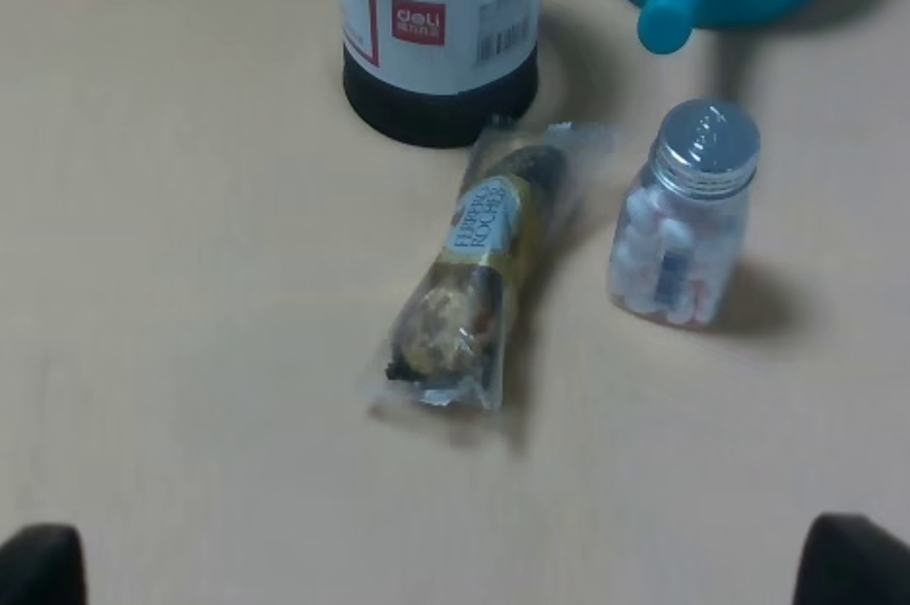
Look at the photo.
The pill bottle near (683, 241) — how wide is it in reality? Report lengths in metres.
Around 0.039 metres.
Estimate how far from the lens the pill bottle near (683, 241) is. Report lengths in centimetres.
Around 38.6 centimetres.
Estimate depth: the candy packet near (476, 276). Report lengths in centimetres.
Around 39.6 centimetres.
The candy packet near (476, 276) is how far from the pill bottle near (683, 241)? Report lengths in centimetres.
Around 6.9 centimetres.
